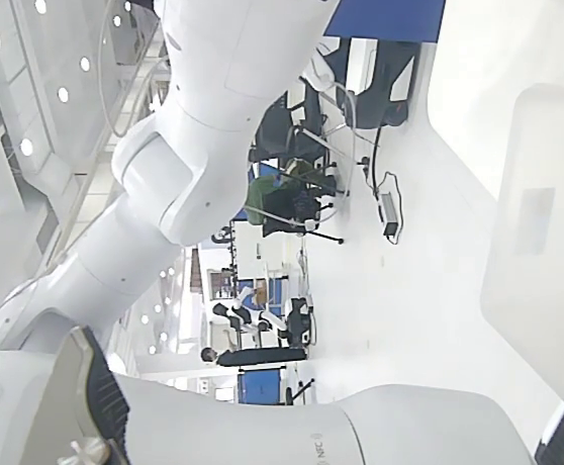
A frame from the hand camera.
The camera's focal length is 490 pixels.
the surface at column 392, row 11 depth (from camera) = 4ft.
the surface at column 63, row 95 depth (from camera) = 22ft.
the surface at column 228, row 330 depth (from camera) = 13ft.
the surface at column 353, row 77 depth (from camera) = 7ft.
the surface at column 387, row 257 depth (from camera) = 9ft.
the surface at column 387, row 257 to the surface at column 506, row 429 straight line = 7ft.
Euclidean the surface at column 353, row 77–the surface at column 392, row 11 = 3ft.
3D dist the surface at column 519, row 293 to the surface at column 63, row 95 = 24ft.
